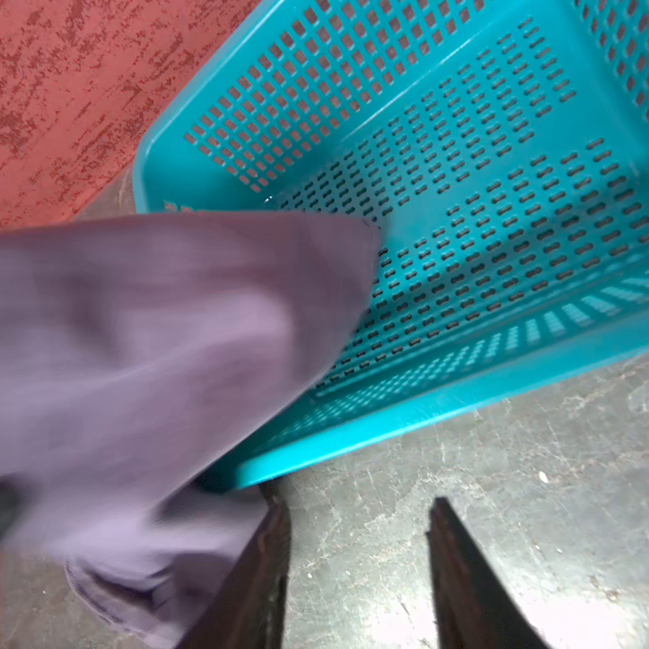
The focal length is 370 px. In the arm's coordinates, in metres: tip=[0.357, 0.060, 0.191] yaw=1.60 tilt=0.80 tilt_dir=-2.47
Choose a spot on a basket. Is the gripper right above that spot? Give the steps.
Basket: pixel (515, 225)
Going straight down, the gripper lands at: (490, 430)
Offset right in the picture ≈ 0.024 m
Offset up in the picture ≈ 0.127 m
Picture right, in the arm's axes = (cos(yaw), sin(yaw)) = (cos(1.60), sin(1.60)) = (-0.029, 1.000)
Picture up, in the arm's axes = (-sin(yaw), cos(yaw)) = (-1.000, -0.029)
Move = offset right * picture right + offset up * picture up = 0.024 * (-0.029, 1.000) + 0.127 * (-1.000, -0.029) = (-0.128, 0.020) m
Goal = tip + move = (0.357, 0.060) + (-0.128, 0.020) = (0.229, 0.080) m
Distance to move = sqrt((-0.128)^2 + 0.020^2) = 0.130 m
Lined up (within 0.02 m)? 0.130 >= 0.02, so no
